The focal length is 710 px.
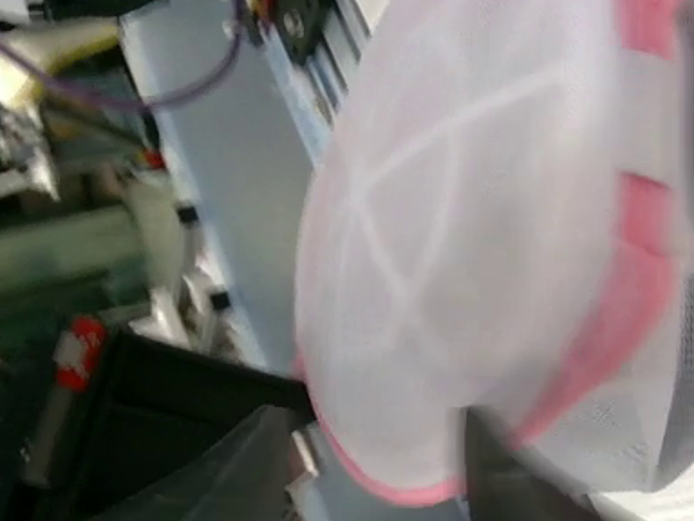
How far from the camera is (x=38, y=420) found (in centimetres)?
19.8

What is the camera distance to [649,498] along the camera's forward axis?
28.1cm

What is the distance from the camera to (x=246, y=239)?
0.74 metres

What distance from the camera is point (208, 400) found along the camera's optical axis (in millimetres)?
238

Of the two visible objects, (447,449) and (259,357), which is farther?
(259,357)

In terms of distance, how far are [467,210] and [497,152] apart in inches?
0.60

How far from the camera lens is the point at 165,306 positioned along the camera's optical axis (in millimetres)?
1130

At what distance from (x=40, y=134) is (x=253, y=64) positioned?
3132 mm

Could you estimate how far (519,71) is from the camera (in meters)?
0.15

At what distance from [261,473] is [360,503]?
564mm

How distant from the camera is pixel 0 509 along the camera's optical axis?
19.1 cm

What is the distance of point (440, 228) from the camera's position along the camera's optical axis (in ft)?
0.56

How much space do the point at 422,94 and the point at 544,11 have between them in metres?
0.05

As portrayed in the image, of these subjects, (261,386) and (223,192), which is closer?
(261,386)

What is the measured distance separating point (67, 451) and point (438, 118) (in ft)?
0.45

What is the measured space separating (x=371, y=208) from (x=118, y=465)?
4.50 inches

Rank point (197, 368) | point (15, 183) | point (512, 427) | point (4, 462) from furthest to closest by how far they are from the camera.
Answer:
point (15, 183)
point (197, 368)
point (4, 462)
point (512, 427)

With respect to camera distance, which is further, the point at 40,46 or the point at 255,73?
the point at 40,46

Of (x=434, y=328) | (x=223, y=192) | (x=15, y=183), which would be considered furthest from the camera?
(x=15, y=183)

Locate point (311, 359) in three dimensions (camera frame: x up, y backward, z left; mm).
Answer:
(-32, -228, 11)

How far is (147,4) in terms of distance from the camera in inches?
17.88

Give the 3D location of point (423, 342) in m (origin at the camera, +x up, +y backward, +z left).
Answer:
(-0.020, -0.171, -0.019)

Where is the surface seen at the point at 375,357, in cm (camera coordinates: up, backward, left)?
(-2.7, -19.2, -0.8)
